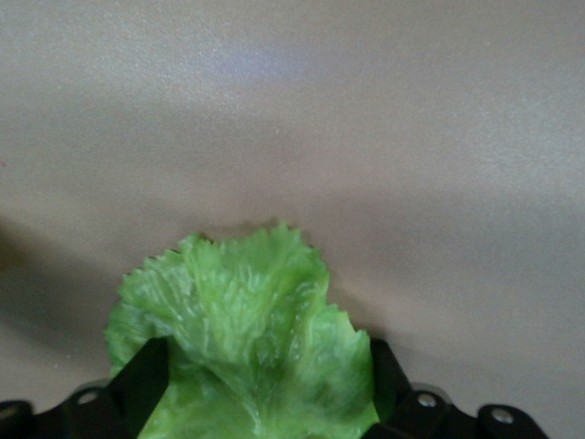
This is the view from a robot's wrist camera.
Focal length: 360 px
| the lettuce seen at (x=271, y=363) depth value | 127 millimeters. |
